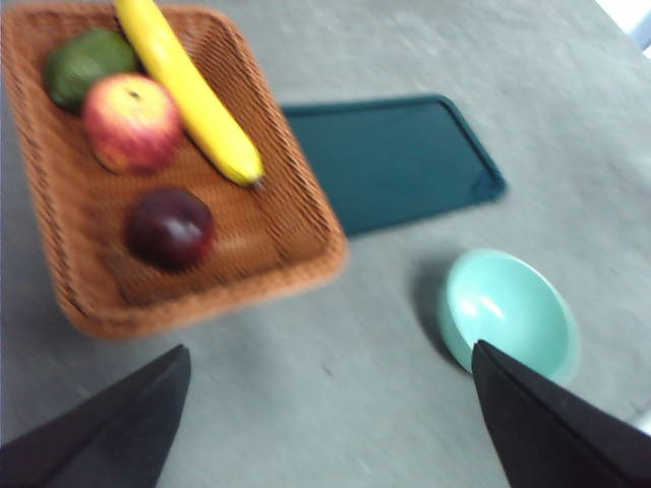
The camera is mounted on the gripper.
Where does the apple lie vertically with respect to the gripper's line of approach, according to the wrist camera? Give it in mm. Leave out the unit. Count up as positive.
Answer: +37
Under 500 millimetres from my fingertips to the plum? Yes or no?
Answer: Yes.
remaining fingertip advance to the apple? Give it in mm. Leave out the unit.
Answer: 237
